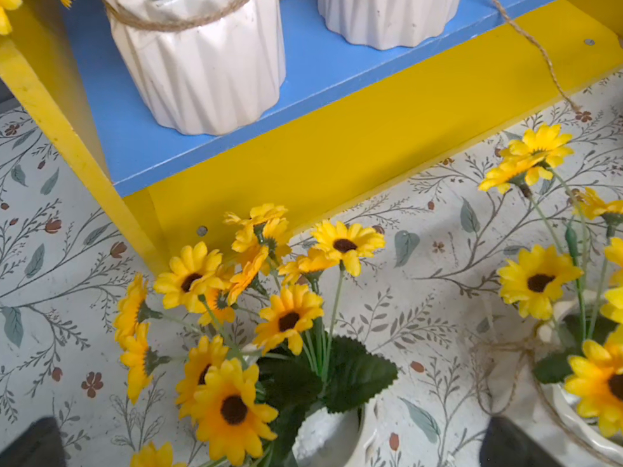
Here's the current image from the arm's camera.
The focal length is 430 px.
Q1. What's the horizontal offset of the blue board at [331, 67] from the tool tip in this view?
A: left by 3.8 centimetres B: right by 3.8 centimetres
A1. B

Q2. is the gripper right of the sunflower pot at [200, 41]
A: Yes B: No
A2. A

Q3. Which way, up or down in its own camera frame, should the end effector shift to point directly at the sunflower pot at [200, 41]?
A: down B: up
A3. B

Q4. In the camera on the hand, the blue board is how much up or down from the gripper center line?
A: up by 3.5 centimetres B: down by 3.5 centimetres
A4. A

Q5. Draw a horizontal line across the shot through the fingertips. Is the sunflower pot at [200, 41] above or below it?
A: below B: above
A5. B

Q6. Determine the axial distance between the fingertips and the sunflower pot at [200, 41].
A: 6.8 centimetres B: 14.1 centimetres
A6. B

